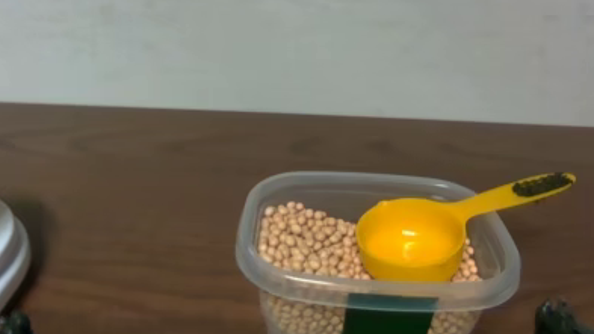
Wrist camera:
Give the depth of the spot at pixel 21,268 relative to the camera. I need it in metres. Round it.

I'd say 0.33 m.

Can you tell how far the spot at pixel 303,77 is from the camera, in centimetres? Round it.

Somewhere near 61 cm.

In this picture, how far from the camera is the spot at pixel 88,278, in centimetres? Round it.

Depth: 35 cm.

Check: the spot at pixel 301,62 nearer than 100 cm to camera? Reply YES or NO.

YES

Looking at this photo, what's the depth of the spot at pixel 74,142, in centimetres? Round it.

About 54 cm from the camera.

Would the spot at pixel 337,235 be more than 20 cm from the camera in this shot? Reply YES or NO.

YES

